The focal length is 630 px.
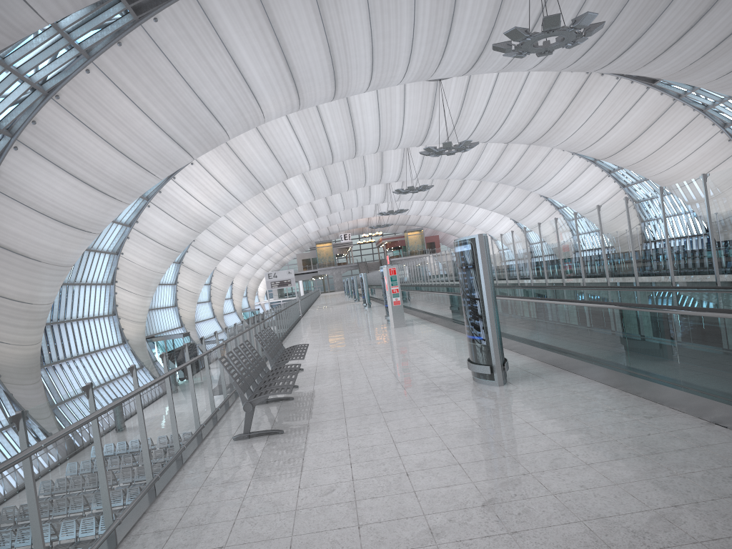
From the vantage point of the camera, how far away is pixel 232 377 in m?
6.59

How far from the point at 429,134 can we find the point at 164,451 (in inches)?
1799

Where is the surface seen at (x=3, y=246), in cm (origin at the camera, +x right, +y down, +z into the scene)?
(-1572, -123, 2752)

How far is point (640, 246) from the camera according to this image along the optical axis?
9150 mm

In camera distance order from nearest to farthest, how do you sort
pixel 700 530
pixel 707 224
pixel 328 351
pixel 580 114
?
1. pixel 700 530
2. pixel 707 224
3. pixel 328 351
4. pixel 580 114

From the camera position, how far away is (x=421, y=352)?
1201cm

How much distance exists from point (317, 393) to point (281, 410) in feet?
3.30

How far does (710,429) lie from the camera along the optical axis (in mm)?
4925

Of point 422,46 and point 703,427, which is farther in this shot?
point 422,46

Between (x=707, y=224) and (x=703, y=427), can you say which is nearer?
(x=703, y=427)

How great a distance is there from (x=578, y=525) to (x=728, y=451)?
159 centimetres

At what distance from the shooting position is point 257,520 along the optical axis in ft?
14.1

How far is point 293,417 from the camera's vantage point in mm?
7543

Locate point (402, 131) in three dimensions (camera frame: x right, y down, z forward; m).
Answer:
(2.73, -10.83, 47.90)

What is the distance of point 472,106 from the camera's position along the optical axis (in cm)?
4594

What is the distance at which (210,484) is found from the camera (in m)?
5.27

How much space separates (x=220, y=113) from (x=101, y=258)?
17880 mm

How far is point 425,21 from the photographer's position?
2815 cm

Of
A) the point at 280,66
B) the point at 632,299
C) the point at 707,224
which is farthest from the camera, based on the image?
the point at 280,66

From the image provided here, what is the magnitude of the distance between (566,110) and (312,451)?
1801 inches

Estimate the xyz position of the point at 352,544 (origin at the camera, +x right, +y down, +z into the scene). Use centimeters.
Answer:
(-8, 157, 368)

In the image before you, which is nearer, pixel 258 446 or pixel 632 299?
pixel 258 446

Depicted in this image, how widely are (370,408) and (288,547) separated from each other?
12.3 feet
